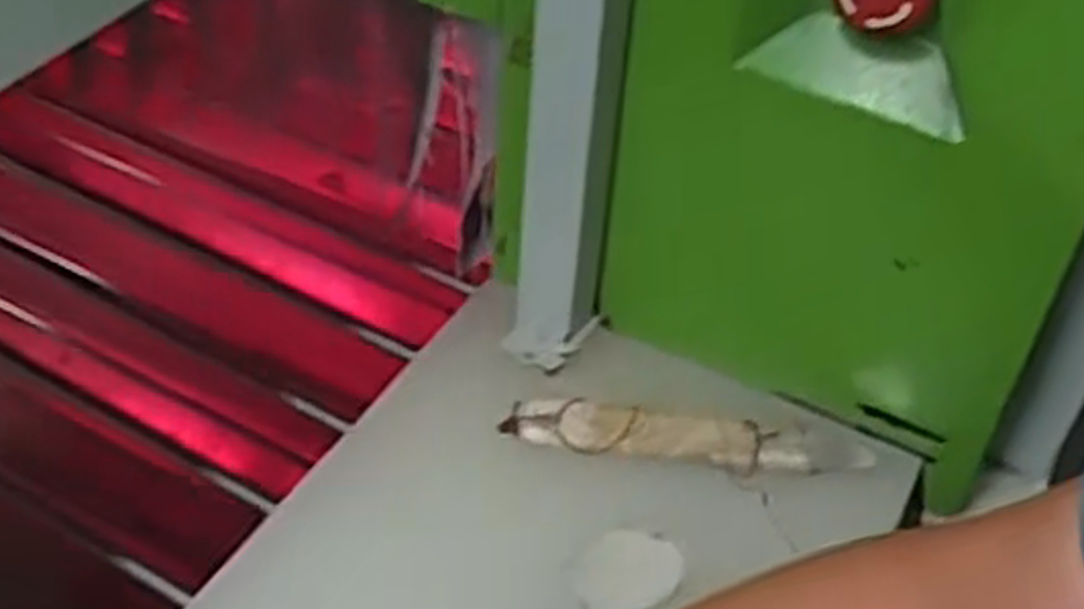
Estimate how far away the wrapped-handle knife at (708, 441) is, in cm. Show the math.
Opposite edges: (505, 418), (873, 462)
Physical size across the view ≈ 17.1 cm
Size in pixels = √((873 - 505)² + (462 - 418)²) = 371 px
Focal length ≈ 1280 px
Depth = focal length · physical size / size in pixels = 1280 · 17.1 / 371 = 59.0 cm
